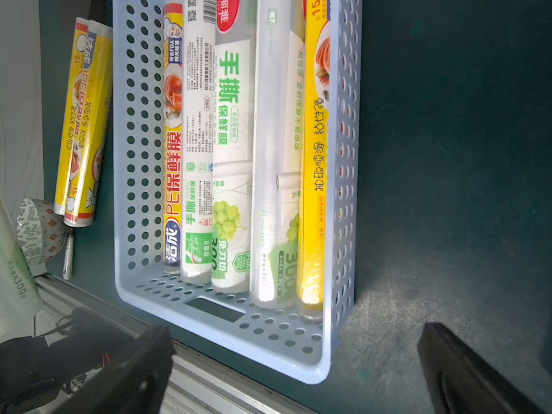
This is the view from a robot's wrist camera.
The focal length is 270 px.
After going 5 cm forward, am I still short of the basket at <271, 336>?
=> Yes.
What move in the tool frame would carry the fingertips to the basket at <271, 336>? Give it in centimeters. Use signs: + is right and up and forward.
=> [-1.4, -9.7, 7.6]
